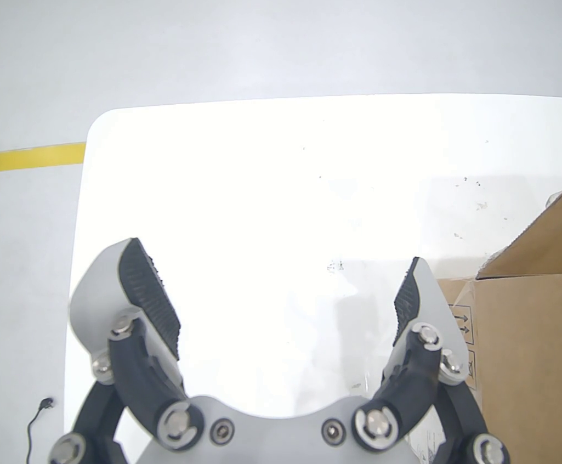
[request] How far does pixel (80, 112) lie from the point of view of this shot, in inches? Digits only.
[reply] 20.0
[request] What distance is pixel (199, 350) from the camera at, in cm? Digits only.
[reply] 33.8
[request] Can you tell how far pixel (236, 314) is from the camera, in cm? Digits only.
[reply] 35.2
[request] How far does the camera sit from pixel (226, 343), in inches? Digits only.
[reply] 13.3
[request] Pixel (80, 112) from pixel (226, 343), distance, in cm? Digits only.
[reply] 53.3
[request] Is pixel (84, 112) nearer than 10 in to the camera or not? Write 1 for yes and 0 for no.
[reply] 0
